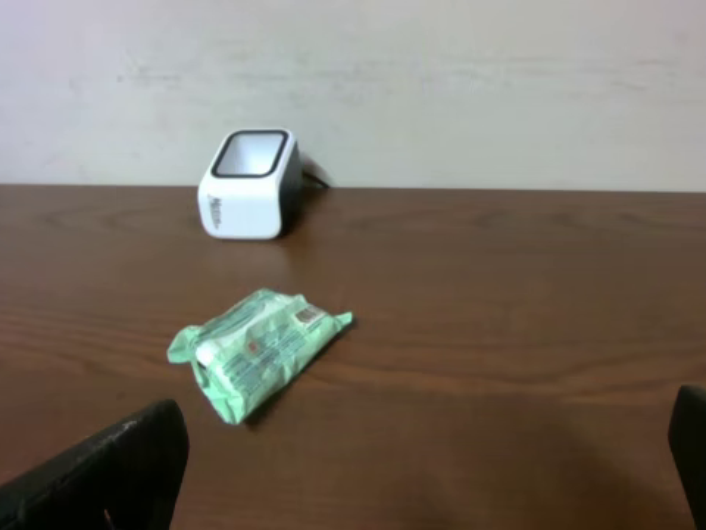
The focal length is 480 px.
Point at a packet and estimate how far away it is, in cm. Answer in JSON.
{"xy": [247, 352], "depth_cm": 30.5}
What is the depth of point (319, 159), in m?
0.611
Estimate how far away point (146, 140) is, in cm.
61.9
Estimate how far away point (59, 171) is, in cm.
65.6
